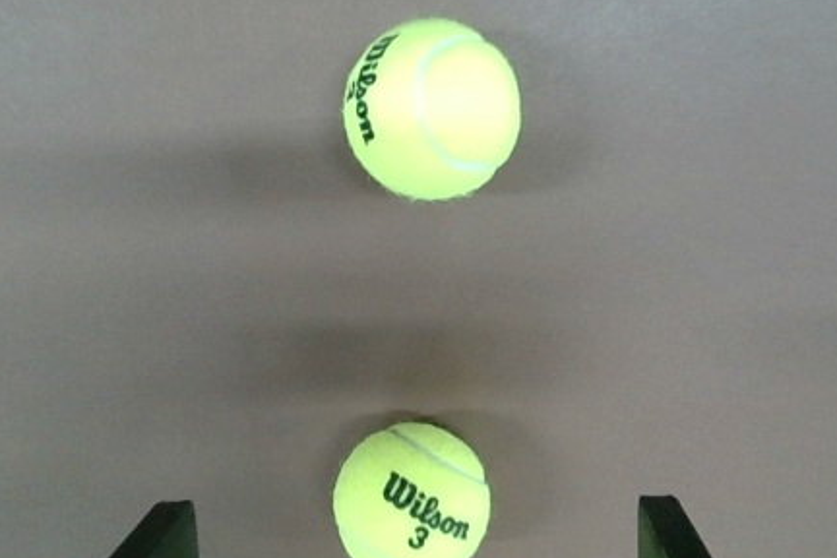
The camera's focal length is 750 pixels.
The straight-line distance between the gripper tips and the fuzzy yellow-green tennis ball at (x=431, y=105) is 14.9 cm.
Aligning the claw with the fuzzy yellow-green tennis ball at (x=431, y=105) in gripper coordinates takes 0.1 cm left and 9.5 cm up.
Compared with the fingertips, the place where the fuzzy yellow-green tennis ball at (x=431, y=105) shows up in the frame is higher.
